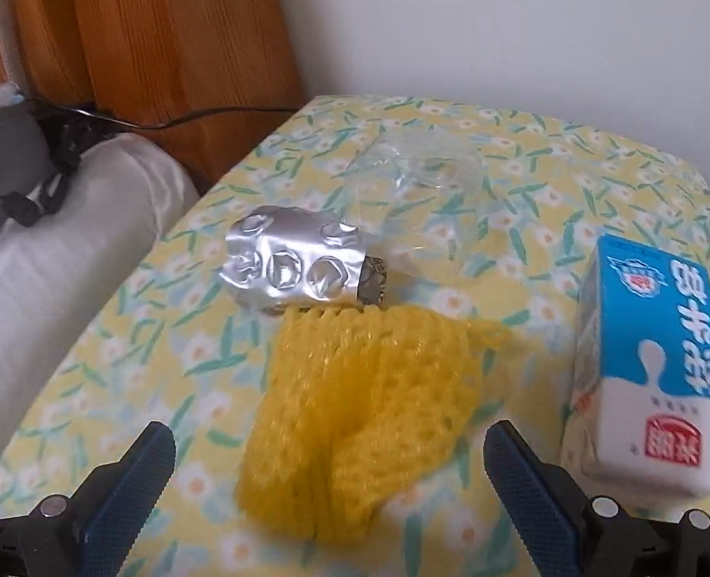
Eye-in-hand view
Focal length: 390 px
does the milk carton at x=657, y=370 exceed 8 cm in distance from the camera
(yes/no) Yes
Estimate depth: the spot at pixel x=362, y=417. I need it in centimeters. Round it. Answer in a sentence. That's 12 cm.
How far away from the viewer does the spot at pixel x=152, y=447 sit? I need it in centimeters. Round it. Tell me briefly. 9 cm from the camera.
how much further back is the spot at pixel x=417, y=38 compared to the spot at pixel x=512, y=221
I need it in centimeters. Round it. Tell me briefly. Around 10 cm deeper.
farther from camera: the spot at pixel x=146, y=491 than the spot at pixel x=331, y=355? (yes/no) No
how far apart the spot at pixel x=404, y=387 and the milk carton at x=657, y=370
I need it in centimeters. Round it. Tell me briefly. About 9 cm, straight-line.
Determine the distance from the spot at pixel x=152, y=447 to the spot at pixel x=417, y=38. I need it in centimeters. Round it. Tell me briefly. About 38 cm, straight-line.
